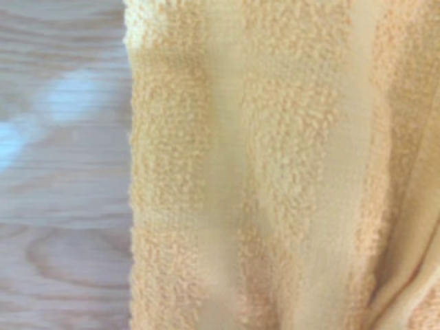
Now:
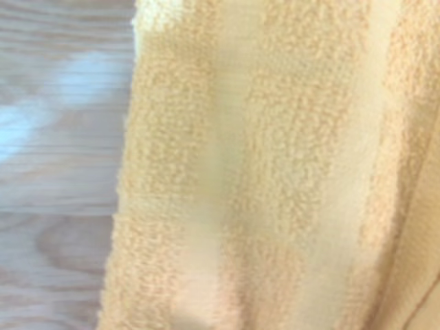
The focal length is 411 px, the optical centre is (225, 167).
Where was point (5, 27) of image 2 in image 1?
[3, 49]
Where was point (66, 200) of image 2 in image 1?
[54, 212]
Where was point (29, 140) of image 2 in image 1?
[22, 155]
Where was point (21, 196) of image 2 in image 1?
[14, 208]
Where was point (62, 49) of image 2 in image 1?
[54, 68]
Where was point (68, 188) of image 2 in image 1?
[56, 201]
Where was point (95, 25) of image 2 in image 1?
[85, 45]
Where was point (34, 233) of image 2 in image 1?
[24, 243]
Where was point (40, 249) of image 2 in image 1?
[30, 258]
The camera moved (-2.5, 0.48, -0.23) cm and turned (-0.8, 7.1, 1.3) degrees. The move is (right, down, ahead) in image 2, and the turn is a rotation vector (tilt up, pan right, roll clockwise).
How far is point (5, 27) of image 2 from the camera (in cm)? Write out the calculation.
Same point in image 1: (3, 49)
Lens distortion: small
Without the rotation = (3, 49) rotated by (0.8, -7.1, -1.3) degrees = (-72, 39)
Disparity in x = -72 - 5 = -77 px
Pixels from centre = -72 - 225 = -297 px
Depth = (focal length * move right - pixels from centre * move ahead) / disparity = (411 * (-2.5) - (-297) * (-0.23)) / (-77) = (-1027.5 - 68.31) / (-77) = -1095.81 / (-77) = 14.2 cm
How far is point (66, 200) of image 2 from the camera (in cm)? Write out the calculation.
Same point in image 1: (54, 212)
Lens distortion: small
Without the rotation = (54, 212) rotated by (0.8, -7.1, -1.3) degrees = (-8, 214)
Disparity in x = -8 - 66 = -74 px
Pixels from centre = -8 - 225 = -233 px
Depth = (focal length * move right - pixels from centre * move ahead) / disparity = (411 * (-2.5) - (-233) * (-0.23)) / (-74) = (-1027.5 - 53.59) / (-74) = -1081.09 / (-74) = 14.6 cm
